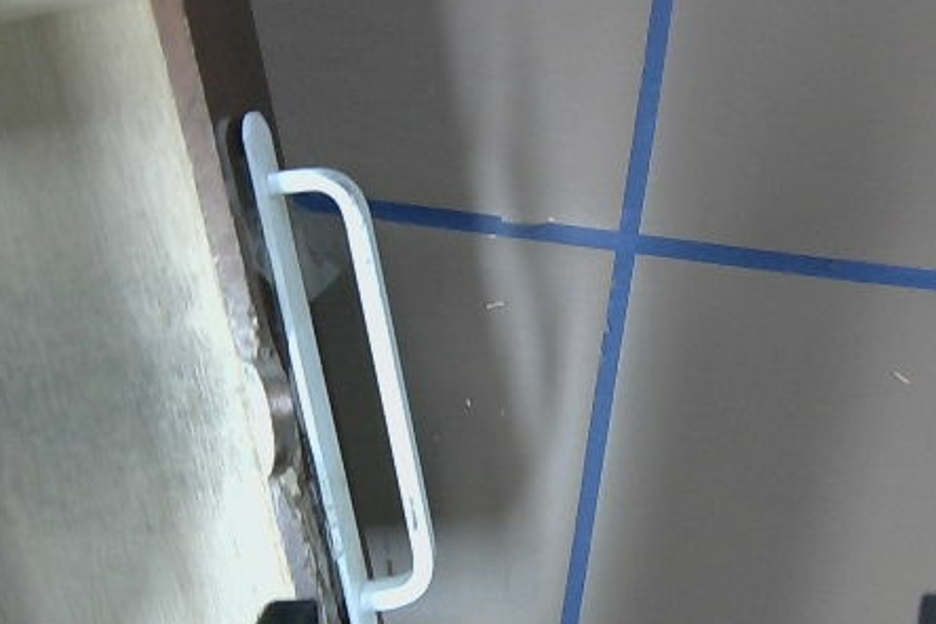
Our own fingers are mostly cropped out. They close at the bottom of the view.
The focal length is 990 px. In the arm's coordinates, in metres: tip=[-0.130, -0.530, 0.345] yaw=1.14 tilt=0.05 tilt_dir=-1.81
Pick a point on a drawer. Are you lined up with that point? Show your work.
Drawer: pixel (68, 403)
Where the gripper would land: (614, 309)
Gap right in the image: about -0.218 m
Gap up in the image: about -0.017 m
Image right, in the arm's axes = (cos(yaw), sin(yaw)) = (cos(1.14), sin(1.14)) = (0.418, 0.909)
Image up, in the arm's axes = (-sin(yaw), cos(yaw)) = (-0.909, 0.418)
Move = gap right * image right + gap up * image up = -0.218 * (0.418, 0.909) + (-0.017) * (-0.909, 0.418) = (-0.076, -0.205) m
Goal = tip + move = (-0.130, -0.530) + (-0.076, -0.205) = (-0.206, -0.735) m
Length of the move = sqrt((-0.076)^2 + (-0.205)^2) = 0.219 m
Lined up (within 0.02 m)? 0.219 >= 0.02, so no
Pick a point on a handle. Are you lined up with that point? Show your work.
Handle: pixel (397, 414)
Where the gripper would land: (614, 309)
Gap right in the image: about -0.077 m
Gap up in the image: about -0.014 m
Image right, in the arm's axes = (cos(yaw), sin(yaw)) = (cos(1.14), sin(1.14)) = (0.418, 0.909)
Image up, in the arm's axes = (-sin(yaw), cos(yaw)) = (-0.909, 0.418)
Move = gap right * image right + gap up * image up = -0.077 * (0.418, 0.909) + (-0.014) * (-0.909, 0.418) = (-0.019, -0.076) m
Goal = tip + move = (-0.130, -0.530) + (-0.019, -0.076) = (-0.149, -0.606) m
Length of the move = sqrt((-0.019)^2 + (-0.076)^2) = 0.078 m
Lined up (within 0.02 m)? 0.078 >= 0.02, so no
